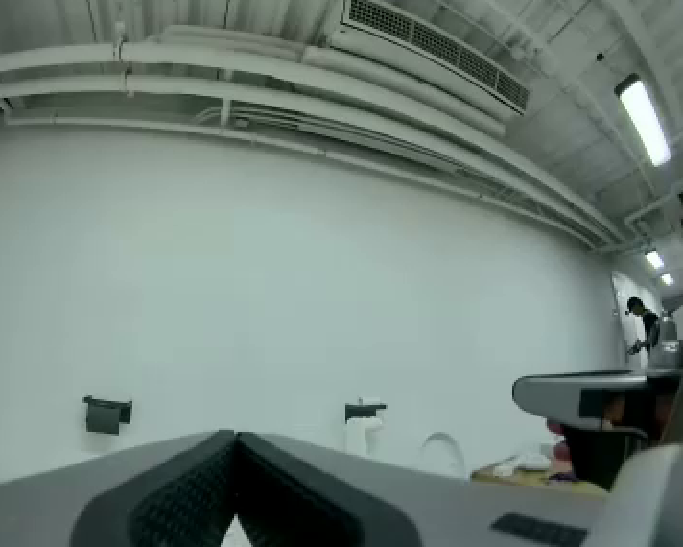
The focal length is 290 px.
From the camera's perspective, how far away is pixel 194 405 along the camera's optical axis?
0.993 m

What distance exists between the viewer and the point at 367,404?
1.276m

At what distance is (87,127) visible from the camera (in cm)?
113.6

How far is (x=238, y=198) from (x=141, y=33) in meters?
1.069

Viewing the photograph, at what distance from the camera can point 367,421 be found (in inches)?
48.98

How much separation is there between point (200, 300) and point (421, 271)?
1.292 m

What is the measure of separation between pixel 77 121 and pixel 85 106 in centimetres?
24.7

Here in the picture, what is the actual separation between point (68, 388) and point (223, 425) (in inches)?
27.06

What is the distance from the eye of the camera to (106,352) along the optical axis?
0.877 m

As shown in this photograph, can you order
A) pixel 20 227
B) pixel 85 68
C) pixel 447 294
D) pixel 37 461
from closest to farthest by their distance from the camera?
pixel 37 461 < pixel 20 227 < pixel 85 68 < pixel 447 294

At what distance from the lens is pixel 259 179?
4.990 feet

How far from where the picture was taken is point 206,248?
124.3 cm

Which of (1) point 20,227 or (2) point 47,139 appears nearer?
(1) point 20,227

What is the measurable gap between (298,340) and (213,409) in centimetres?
49.3

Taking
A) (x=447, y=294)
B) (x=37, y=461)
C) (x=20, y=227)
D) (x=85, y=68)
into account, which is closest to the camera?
(x=37, y=461)

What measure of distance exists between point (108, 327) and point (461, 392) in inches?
75.44

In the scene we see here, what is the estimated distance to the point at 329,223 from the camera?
5.333ft

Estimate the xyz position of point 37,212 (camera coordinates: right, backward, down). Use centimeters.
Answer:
(-142.1, -87.4, -35.2)

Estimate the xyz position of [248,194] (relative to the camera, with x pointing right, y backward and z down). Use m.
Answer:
(-0.469, -1.451, -0.426)

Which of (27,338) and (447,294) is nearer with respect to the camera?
(27,338)

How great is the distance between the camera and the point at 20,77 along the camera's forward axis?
73.3 cm

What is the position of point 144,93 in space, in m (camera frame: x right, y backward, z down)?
(-1.125, -1.377, -1.196)
